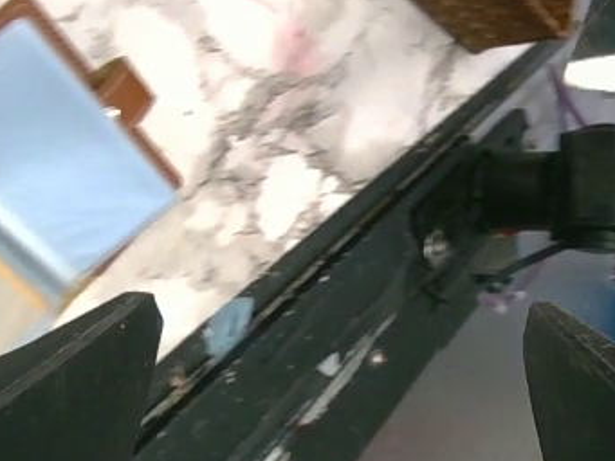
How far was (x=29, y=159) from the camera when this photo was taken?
0.27 m

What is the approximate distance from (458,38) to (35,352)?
0.48 metres

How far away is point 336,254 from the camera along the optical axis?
0.45 m

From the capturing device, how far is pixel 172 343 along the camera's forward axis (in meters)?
0.35

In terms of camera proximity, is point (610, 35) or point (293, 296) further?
point (293, 296)

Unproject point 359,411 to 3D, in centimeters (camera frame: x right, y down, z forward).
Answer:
(3.5, 11.9, 46.2)

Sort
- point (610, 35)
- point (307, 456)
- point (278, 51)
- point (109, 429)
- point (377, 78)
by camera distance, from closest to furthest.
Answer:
point (109, 429)
point (610, 35)
point (278, 51)
point (307, 456)
point (377, 78)

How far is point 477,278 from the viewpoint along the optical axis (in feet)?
1.85

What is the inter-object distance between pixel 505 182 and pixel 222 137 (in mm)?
258

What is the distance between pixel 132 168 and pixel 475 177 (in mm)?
330

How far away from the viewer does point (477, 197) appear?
0.55m

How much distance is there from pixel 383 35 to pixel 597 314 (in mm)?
481

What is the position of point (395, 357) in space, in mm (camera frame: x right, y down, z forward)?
(62, 89, 490)

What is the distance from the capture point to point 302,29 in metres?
0.41

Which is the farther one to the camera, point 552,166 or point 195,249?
point 552,166

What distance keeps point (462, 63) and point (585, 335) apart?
46.7cm

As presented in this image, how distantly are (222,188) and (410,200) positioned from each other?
175 millimetres

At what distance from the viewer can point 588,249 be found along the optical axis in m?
0.49

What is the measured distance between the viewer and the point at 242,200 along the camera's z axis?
0.38m

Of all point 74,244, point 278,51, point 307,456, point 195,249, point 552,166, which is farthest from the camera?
point 552,166

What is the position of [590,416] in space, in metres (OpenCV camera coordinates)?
(0.042, 0.028, 0.101)

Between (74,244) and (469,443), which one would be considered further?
(469,443)

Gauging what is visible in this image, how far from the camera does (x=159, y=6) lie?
33.8 cm
